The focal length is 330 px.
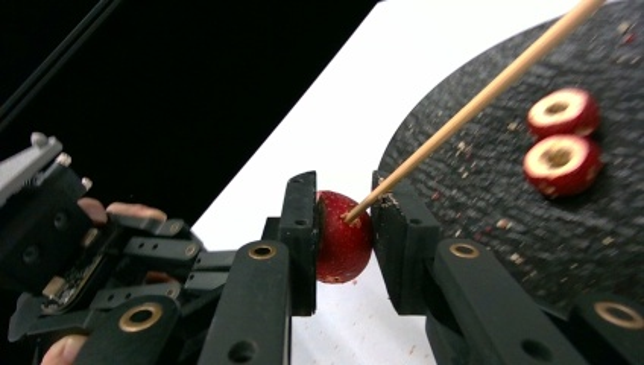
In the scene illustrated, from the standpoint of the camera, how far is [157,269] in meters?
0.181

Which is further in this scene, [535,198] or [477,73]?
[477,73]

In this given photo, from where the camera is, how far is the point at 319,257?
10.3 cm

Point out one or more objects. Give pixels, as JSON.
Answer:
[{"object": "skewer", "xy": [476, 105]}]

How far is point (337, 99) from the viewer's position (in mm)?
456

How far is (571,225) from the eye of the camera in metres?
0.150

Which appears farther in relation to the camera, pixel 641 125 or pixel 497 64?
pixel 497 64

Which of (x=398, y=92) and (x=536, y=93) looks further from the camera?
(x=398, y=92)

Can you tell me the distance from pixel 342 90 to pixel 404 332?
1.154ft

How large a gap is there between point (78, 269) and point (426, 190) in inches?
8.28

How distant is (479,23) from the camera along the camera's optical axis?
32.4cm

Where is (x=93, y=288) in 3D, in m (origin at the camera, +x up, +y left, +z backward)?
(-0.055, 0.119, -0.171)

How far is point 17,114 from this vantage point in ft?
2.718

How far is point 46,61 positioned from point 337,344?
1.015 m

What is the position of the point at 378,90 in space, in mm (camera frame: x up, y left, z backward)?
(108, -68, -388)

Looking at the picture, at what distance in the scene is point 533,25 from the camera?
267 mm

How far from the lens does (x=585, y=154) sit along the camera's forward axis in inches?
5.83

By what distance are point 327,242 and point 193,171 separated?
892 mm
